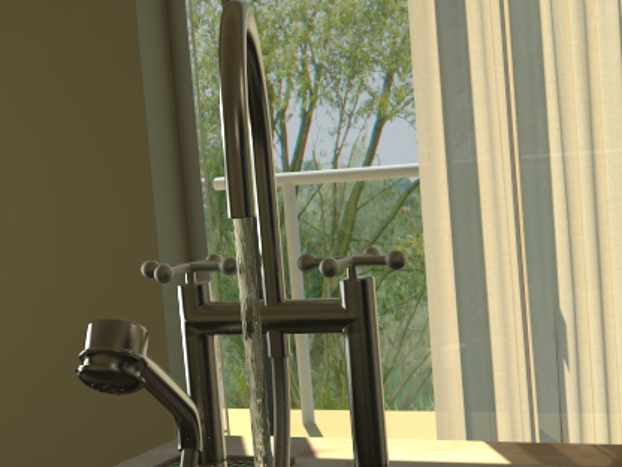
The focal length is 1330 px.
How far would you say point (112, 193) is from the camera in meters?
3.88

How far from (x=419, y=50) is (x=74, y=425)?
5.19 feet

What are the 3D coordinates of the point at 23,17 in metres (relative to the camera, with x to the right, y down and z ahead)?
(-0.85, -0.64, 3.96)

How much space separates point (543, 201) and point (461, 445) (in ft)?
2.24

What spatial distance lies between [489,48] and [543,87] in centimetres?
17

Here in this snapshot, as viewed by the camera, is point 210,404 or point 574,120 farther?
point 574,120

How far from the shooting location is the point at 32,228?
158 inches

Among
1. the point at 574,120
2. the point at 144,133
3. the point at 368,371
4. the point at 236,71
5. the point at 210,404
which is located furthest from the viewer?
the point at 144,133

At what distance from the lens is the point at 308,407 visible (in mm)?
3850

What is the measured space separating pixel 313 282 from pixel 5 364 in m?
1.03

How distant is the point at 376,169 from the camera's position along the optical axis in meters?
3.68

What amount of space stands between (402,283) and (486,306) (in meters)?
0.39

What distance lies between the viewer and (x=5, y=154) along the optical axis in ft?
13.3

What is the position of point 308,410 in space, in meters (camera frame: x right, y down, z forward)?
(-0.01, 0.51, 3.85)

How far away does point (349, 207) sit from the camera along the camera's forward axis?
3.73 meters

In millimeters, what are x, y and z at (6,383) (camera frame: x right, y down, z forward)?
(-936, 463, 4128)

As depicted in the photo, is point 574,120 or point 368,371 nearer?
point 368,371

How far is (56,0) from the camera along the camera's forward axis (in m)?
3.90

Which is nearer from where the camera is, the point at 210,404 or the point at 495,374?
the point at 210,404

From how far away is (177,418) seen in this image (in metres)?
1.17

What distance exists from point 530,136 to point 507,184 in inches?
5.3

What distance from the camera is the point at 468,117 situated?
3327mm

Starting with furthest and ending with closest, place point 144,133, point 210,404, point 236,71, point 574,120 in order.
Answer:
point 144,133, point 574,120, point 210,404, point 236,71
